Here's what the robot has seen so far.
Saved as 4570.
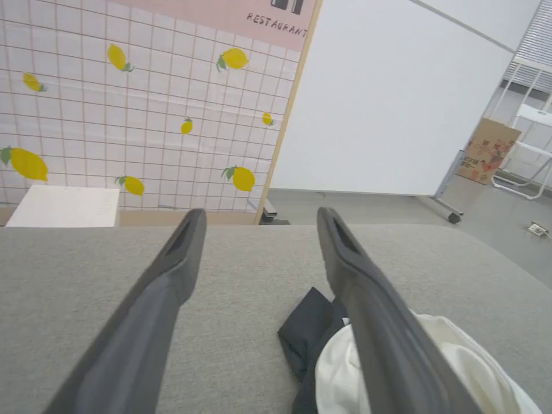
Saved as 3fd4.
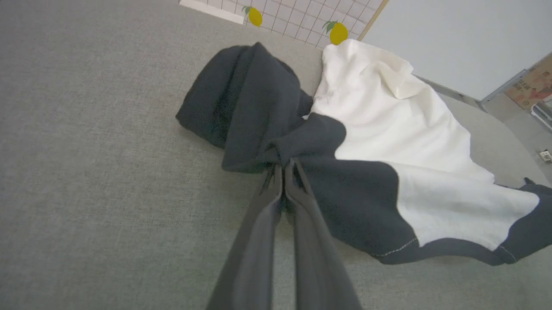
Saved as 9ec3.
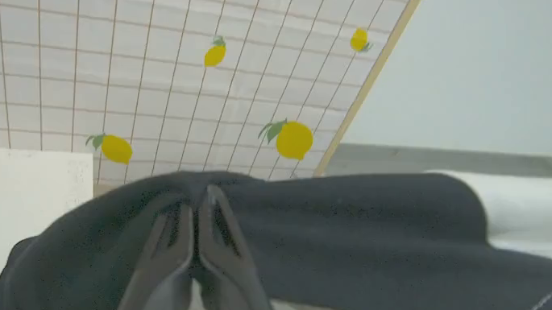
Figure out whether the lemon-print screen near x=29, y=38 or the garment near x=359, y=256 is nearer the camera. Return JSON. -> {"answer": "garment"}
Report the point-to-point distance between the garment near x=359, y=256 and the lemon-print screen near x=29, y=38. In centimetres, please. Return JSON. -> {"answer_cm": 53.0}
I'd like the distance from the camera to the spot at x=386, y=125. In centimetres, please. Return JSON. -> {"answer_cm": 116.8}
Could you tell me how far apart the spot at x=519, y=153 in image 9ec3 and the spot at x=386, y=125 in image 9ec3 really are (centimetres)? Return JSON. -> {"answer_cm": 58.6}
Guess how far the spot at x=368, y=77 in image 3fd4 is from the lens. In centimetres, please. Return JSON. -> {"answer_cm": 36.9}
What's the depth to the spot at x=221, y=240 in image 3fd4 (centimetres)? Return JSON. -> {"answer_cm": 16.2}
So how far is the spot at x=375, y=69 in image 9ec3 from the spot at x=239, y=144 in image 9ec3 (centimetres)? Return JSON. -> {"answer_cm": 27.0}
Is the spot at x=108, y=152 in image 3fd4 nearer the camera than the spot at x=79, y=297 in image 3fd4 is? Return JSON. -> {"answer": false}
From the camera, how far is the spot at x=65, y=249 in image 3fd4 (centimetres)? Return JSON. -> {"answer_cm": 12.9}
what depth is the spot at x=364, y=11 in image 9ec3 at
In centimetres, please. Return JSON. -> {"answer_cm": 66.9}
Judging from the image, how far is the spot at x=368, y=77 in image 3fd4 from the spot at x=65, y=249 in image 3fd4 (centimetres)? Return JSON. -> {"answer_cm": 42.5}
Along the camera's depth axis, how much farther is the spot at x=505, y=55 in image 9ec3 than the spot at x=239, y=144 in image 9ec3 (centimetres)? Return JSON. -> {"answer_cm": 39.1}
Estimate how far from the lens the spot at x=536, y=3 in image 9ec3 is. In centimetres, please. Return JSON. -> {"answer_cm": 106.7}
